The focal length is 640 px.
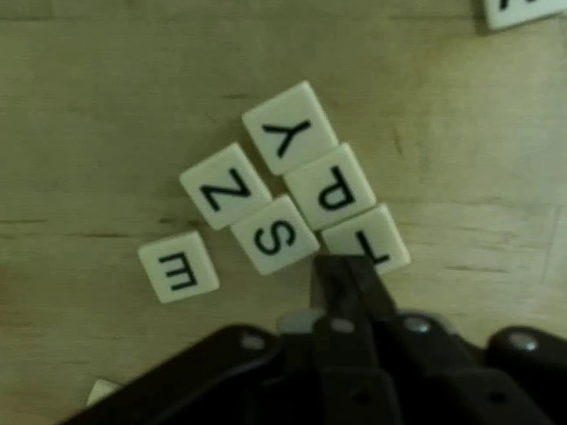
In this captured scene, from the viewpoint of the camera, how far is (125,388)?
0.104m

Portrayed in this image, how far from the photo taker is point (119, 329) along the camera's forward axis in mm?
195

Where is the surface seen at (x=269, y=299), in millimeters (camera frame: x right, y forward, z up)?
(-4, 188, -26)

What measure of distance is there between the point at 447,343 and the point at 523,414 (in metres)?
0.028

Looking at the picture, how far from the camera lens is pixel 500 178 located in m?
0.172

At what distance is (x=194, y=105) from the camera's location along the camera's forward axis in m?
0.166

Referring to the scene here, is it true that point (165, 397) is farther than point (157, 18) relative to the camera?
No

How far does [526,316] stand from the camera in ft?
0.616

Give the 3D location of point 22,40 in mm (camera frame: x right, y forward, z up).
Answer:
(-67, 160, 44)

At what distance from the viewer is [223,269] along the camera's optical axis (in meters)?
0.185

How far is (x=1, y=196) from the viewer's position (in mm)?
178

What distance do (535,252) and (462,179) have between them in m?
0.030

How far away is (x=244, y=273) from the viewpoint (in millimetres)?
185

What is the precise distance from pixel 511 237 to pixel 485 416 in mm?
92

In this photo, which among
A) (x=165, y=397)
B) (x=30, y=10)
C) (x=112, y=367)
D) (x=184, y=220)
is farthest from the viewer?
(x=112, y=367)

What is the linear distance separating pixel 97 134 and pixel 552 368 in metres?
0.121

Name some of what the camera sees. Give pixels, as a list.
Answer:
- pale tile (102, 391)

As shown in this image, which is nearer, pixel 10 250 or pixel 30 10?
pixel 30 10
